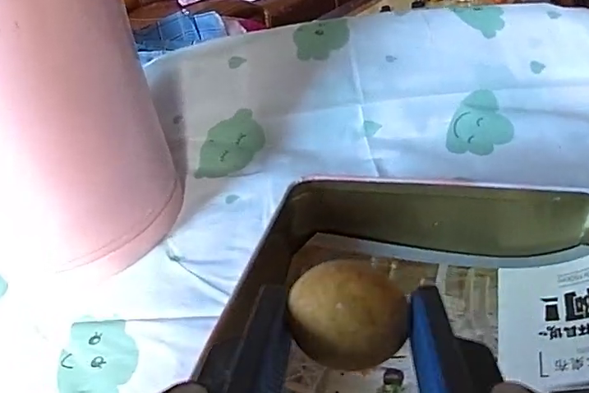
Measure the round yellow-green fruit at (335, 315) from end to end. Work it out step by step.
Physical size ≈ 2.6 cm
Opposite edges: (289, 315), (407, 315)
Size in the image = 407 - 289 = 118 px
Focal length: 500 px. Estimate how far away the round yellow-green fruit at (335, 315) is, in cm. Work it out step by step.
Depth = focal length · physical size / size in the image = 500 · 2.6 / 118 = 11.0 cm
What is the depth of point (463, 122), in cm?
35.0
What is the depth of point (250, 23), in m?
1.60
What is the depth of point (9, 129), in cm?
19.9
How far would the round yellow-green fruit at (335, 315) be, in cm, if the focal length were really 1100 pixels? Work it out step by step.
Depth = focal length · physical size / size in the image = 1100 · 2.6 / 118 = 24.2 cm
